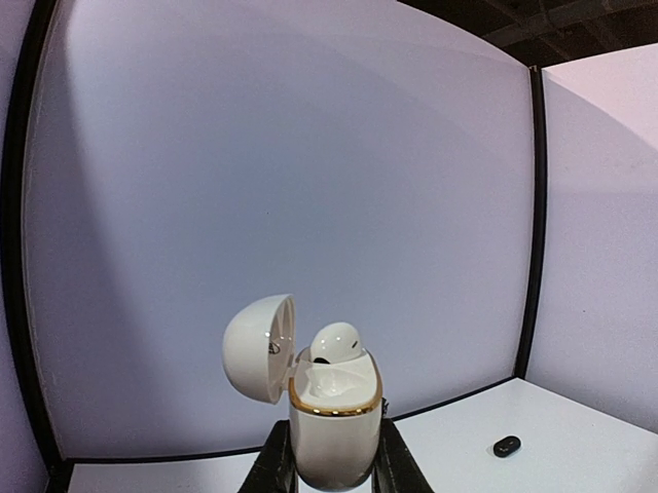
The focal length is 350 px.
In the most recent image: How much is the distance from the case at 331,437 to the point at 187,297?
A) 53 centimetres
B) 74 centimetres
A

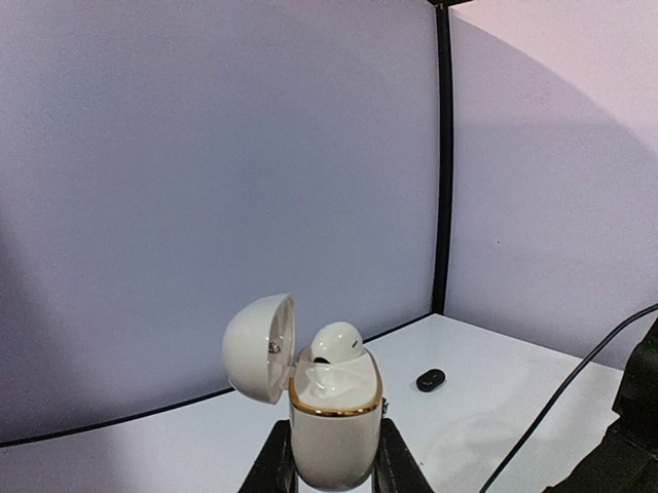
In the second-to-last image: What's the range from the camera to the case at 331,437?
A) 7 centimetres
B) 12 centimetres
A

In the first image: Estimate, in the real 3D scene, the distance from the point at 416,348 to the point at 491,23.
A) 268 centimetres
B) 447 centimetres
A

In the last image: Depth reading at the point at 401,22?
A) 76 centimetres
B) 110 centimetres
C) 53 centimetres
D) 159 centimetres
A

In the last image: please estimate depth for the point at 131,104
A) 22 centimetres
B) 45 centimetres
B

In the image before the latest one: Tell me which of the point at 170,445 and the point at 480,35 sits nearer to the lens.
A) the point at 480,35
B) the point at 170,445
B

